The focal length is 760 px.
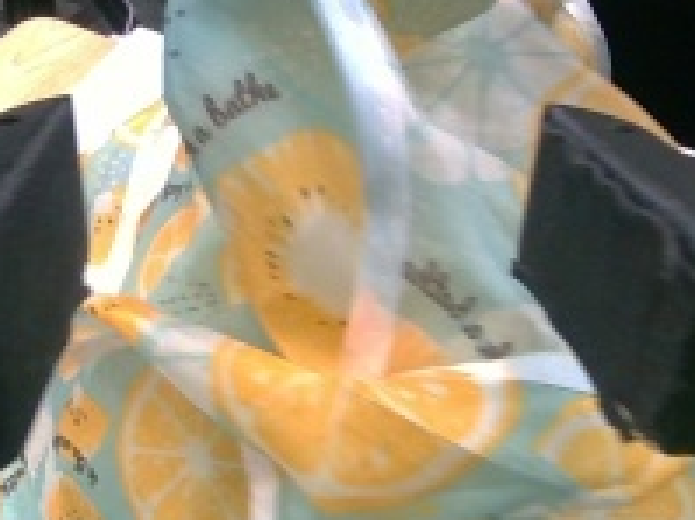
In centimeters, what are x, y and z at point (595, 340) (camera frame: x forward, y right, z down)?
(9.8, 3.0, 1.0)

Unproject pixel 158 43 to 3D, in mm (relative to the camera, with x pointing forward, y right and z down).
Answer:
(593, -153, -175)

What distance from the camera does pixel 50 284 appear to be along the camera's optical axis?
0.321 feet

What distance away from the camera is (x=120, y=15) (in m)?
1.563

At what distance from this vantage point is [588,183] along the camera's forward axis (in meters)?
0.096

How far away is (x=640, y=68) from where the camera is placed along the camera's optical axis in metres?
1.461

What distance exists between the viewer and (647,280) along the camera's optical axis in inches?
3.39

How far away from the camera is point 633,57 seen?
1.444 m

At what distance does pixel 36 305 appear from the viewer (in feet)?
0.300

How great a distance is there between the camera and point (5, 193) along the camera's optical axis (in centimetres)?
8.3

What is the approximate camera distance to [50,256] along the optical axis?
3.85 inches
